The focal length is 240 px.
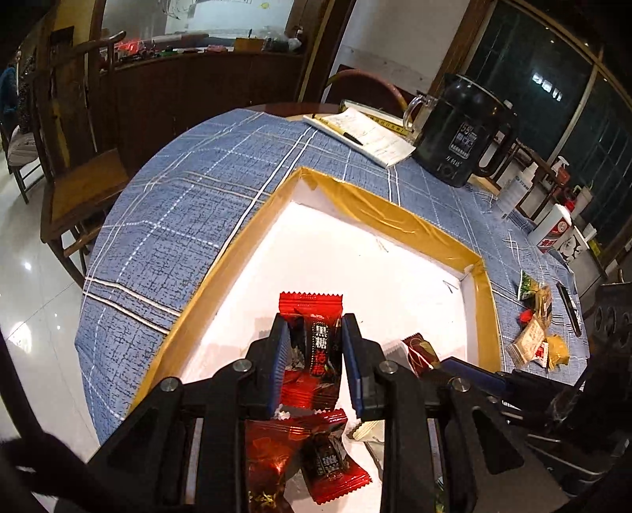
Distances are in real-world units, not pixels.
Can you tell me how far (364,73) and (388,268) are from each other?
5.448 feet

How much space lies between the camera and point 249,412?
6.3 centimetres

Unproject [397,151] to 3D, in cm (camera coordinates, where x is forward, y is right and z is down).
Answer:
(43.5, 16.9, -22.0)

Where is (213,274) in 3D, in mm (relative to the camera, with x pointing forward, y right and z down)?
(127, -55, 8)

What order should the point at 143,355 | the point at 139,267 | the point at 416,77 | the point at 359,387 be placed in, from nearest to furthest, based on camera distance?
the point at 359,387 → the point at 143,355 → the point at 139,267 → the point at 416,77

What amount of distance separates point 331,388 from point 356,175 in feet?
0.962

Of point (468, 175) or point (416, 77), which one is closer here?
point (468, 175)

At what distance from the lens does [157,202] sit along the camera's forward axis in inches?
8.12

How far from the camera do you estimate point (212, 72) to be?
2.651 feet

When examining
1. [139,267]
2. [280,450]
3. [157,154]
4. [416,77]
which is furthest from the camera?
[416,77]

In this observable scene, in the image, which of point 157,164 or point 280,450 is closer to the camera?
point 280,450

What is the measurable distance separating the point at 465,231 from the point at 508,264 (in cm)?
11.4

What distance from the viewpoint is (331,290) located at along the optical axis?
193 mm

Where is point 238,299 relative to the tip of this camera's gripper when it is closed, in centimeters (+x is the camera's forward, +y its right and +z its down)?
(3.3, -5.2, -0.7)

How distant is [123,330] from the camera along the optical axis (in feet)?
0.412

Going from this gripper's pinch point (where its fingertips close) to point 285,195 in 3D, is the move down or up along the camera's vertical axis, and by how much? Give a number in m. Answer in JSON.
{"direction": "up", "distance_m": 0.093}

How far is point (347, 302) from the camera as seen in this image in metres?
0.190

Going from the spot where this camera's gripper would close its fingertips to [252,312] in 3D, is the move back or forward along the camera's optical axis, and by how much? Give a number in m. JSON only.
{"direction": "forward", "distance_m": 0.032}

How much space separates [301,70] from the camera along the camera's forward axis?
1.186 m

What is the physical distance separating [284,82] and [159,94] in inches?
30.67

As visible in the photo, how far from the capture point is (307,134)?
1.230ft

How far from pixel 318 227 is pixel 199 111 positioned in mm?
1133

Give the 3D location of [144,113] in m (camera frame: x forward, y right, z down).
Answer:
(0.705, -0.718, -0.625)

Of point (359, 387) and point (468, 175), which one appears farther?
point (468, 175)

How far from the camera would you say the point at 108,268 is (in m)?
0.148

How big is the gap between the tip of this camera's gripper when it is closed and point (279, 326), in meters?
0.032
